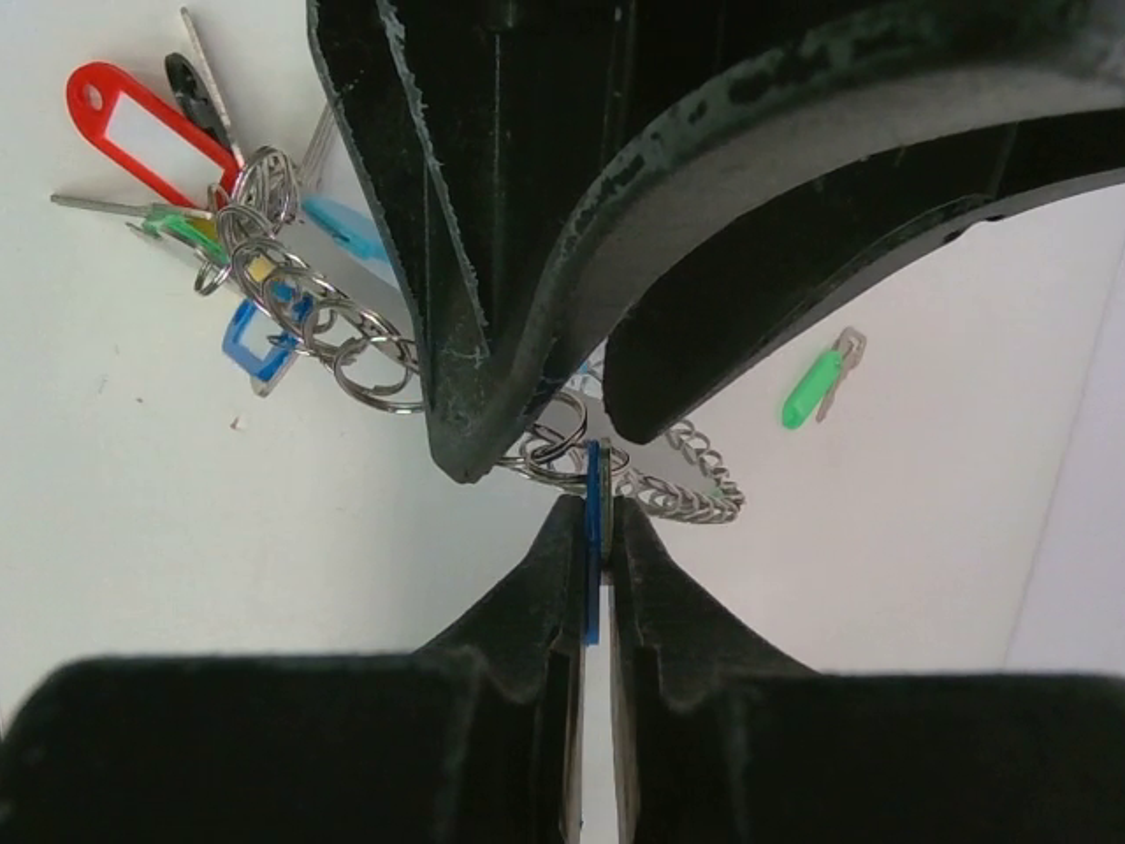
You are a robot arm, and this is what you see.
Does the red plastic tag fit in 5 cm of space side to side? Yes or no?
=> Yes
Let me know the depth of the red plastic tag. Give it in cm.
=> 19.8
